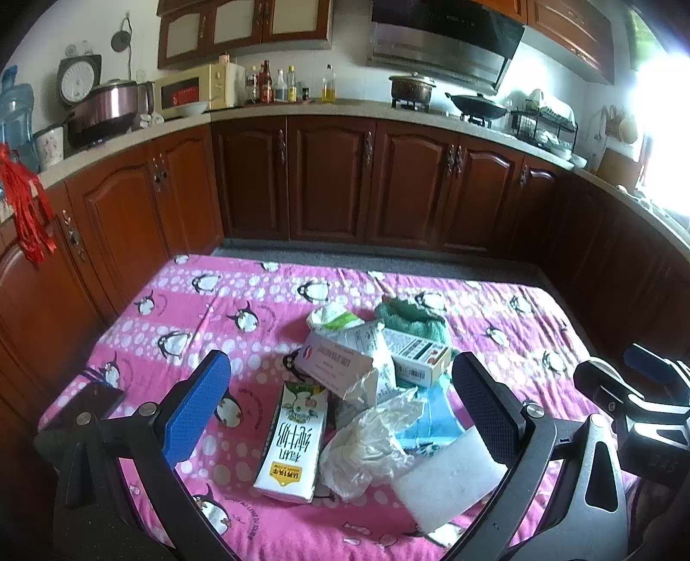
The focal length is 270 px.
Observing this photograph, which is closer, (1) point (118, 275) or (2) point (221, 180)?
(1) point (118, 275)

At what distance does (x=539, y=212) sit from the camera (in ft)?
3.964

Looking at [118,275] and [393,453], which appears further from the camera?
[118,275]

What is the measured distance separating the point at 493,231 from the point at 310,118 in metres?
1.137

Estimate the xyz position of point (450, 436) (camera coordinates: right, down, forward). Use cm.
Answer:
(10.6, 14.9, 21.2)

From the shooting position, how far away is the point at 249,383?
0.287 meters

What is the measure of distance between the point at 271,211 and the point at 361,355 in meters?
1.220

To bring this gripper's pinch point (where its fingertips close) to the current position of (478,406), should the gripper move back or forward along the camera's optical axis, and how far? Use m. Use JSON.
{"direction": "back", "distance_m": 0.047}

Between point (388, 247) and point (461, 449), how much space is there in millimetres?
1309

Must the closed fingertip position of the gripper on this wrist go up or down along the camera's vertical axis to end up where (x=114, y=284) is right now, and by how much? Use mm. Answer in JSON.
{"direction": "up", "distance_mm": 31}

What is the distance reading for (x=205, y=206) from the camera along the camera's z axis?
1.139 metres

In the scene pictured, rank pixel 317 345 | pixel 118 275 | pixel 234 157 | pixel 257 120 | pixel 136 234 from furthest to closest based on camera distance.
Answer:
pixel 234 157
pixel 257 120
pixel 136 234
pixel 118 275
pixel 317 345

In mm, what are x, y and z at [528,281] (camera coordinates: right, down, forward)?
(1171, -8, 1371)

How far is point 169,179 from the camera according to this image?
815 mm

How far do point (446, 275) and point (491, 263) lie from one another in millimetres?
361

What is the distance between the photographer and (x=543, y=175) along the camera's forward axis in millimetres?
1072

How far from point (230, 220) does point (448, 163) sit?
1.161 m

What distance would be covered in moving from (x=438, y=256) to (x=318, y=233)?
690mm

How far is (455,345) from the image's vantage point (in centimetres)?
34.8

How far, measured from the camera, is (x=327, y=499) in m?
0.185

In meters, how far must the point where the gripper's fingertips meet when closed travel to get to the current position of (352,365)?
0.108

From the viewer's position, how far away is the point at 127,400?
23.1 cm

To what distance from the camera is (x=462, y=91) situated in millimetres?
1265

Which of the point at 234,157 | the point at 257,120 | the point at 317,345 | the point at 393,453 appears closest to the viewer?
the point at 393,453

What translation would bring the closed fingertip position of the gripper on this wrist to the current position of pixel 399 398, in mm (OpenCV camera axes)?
(51, 66, 84)

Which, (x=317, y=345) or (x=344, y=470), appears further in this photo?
(x=317, y=345)

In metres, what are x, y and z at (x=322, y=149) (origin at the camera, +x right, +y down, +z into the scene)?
(-0.086, -0.611, 1.109)
